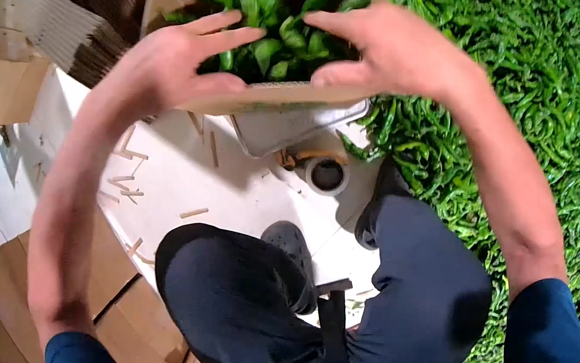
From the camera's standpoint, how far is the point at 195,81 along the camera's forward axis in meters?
0.226

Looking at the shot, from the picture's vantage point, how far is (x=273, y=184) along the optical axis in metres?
0.680

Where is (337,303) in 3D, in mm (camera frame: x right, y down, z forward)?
(86, 234, 469)

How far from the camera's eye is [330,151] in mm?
616

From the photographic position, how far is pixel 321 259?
0.714 meters

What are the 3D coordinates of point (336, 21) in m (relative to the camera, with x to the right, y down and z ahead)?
(0.036, -0.144, 0.206)

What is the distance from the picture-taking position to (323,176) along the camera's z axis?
2.062 ft

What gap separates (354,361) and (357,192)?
16.86 inches

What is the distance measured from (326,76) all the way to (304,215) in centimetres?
48.9

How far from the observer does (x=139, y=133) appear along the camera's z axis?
66.7cm

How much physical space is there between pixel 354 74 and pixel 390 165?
0.466 m

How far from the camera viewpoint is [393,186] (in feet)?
2.045

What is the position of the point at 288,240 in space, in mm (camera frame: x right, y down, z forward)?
(-6, 149, 663)

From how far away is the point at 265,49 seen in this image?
0.261 meters

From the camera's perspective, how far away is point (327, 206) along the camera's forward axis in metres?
0.683
